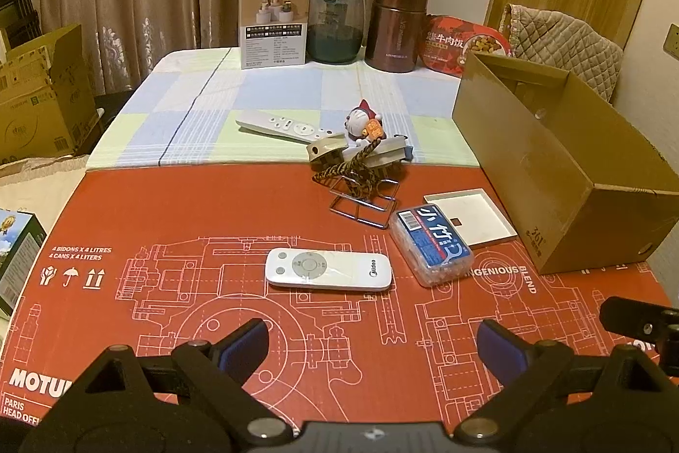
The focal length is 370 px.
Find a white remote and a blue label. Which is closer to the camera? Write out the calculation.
White remote: at (287, 267), depth ≈ 32.8 cm
Blue label: at (431, 230), depth ≈ 36.2 cm
Compare the depths: 32.8 < 36.2
Closer to the camera: white remote
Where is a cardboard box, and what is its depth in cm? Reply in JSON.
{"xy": [587, 195], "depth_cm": 29.4}
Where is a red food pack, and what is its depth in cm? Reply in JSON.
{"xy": [449, 39], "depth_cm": 69.3}
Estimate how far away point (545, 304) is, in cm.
35.4
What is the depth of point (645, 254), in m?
0.402
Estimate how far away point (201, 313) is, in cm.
29.6
